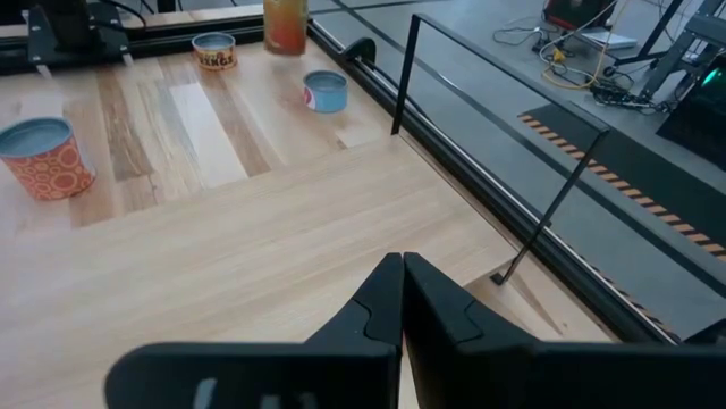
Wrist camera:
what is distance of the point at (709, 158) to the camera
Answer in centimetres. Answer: around 219.0 centimetres
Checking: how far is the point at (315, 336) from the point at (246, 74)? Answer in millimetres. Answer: around 611 millimetres
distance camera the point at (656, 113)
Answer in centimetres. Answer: around 256.1 centimetres
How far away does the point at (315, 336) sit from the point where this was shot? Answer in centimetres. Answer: around 6.2 centimetres
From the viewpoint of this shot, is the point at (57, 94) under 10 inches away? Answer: nope
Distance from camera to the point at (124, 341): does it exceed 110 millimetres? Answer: yep
